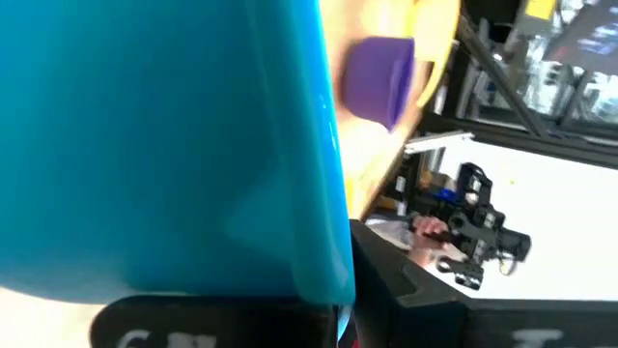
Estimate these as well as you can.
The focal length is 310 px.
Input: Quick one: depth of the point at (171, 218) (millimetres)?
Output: I'd say 66 millimetres.
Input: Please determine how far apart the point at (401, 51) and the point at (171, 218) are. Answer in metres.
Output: I get 0.229 metres.
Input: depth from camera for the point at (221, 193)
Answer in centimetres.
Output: Roughly 6.3 centimetres.
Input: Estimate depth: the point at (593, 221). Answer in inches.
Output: Roughly 102.3 inches from the viewpoint.
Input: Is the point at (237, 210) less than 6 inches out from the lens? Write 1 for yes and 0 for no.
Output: 1
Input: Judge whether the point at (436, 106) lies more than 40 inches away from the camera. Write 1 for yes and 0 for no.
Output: 0
